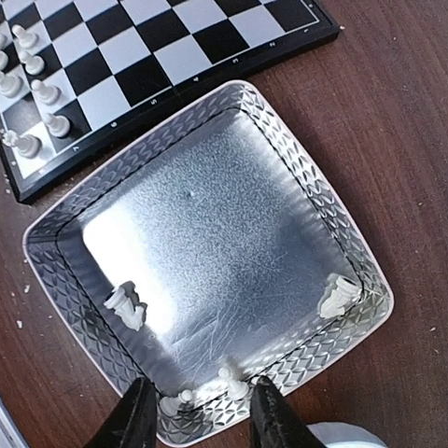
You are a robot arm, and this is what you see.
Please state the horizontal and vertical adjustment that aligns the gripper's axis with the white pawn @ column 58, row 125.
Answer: 10.0 centimeters left, 6.8 centimeters up
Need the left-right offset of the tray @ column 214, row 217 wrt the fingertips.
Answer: 0.9 centimeters right
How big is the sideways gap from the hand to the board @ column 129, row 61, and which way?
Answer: 5.2 centimeters left
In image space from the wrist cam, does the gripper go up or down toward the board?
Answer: up
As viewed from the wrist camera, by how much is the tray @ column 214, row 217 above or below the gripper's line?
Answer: 0.4 centimeters up
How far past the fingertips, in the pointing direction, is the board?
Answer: 17.4 centimeters
